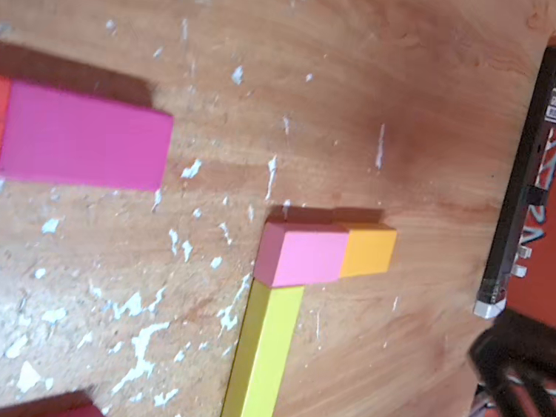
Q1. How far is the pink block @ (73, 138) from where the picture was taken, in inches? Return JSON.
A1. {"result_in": 6.3}

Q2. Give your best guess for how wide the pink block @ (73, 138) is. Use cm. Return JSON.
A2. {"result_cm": 2.7}

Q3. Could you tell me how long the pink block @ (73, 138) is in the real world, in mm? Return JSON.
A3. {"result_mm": 57}

